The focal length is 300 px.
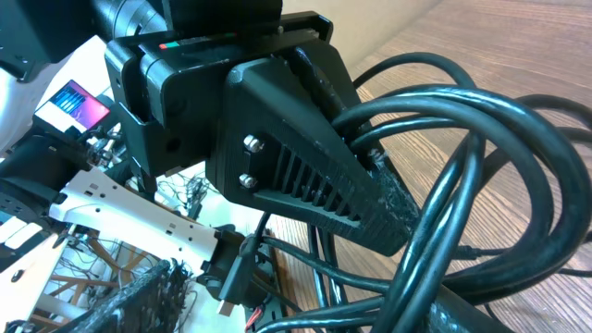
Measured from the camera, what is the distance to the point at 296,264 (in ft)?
1.79

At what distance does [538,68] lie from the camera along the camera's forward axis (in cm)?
52.5

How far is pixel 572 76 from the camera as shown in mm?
479

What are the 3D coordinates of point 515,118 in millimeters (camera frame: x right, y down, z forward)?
(52, -11, 70)

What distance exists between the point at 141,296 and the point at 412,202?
0.08 meters

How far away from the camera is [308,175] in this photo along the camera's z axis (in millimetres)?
111

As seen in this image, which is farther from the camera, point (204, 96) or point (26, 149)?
point (26, 149)

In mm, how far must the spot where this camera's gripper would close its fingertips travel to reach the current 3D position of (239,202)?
47

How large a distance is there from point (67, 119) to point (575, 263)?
114.24 inches

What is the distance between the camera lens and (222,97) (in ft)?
0.34

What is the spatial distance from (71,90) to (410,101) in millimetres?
2944

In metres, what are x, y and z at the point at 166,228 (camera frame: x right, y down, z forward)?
(-0.169, 0.085, 0.396)

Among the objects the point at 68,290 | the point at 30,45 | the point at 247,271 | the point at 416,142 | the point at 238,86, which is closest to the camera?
the point at 238,86

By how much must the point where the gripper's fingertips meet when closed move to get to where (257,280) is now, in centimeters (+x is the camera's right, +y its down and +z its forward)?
(-5.5, 14.5, 37.1)

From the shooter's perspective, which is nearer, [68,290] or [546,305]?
[546,305]

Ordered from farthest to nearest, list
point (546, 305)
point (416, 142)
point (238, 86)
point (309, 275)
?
point (416, 142)
point (309, 275)
point (546, 305)
point (238, 86)

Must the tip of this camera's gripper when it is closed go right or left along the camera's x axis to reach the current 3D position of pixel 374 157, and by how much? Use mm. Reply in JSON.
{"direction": "right", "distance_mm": 27}

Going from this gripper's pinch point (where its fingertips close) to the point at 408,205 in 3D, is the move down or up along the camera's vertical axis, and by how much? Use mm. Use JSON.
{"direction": "up", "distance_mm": 21}

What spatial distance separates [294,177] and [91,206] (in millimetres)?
344

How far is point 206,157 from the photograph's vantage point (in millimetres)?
127

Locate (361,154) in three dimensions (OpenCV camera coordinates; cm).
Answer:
(2.3, -0.4, 10.1)

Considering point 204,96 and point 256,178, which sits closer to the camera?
point 204,96

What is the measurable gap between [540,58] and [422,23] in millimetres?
397

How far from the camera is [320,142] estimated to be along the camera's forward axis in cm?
9.4

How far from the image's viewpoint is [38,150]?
332 millimetres

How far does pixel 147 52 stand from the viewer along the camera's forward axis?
0.09 meters

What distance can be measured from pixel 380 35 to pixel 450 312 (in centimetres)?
96.8
